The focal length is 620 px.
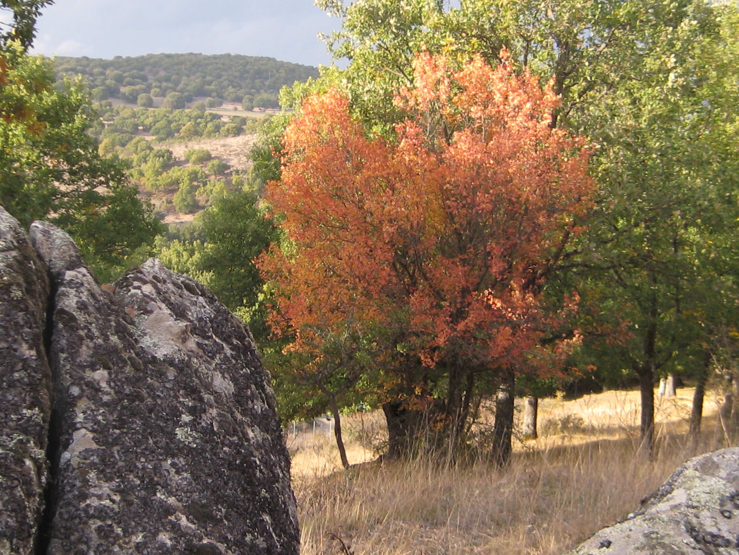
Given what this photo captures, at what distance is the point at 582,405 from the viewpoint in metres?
29.9

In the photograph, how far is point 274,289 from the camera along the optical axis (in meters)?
16.1

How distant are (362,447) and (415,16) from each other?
13817mm

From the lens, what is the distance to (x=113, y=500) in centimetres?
234

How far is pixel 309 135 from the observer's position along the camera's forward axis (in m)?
13.1

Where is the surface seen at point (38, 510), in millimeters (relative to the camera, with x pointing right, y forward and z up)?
(-1170, 2197, -822)

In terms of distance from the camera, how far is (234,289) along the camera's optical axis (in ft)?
70.2

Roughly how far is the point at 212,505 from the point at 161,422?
1.33ft

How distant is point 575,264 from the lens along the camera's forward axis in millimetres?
14641

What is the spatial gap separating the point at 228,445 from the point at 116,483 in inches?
20.0

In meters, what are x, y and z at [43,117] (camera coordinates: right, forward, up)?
(-12.56, 23.98, 6.15)

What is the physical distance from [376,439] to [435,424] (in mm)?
2510

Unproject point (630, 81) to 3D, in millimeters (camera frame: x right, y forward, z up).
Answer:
(6202, 14797, 4657)

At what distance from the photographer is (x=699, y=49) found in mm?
14719

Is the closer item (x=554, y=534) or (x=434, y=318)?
(x=554, y=534)

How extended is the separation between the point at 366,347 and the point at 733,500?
10.4m

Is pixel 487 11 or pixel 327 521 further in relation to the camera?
pixel 487 11

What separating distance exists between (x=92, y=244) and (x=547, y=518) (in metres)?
21.6

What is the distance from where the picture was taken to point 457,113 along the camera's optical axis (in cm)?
1384

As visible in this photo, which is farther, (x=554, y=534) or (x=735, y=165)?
(x=735, y=165)

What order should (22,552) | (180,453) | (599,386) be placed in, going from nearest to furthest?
(22,552)
(180,453)
(599,386)

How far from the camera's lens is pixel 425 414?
12.6 m

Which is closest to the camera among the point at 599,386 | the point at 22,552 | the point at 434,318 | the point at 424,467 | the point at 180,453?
the point at 22,552
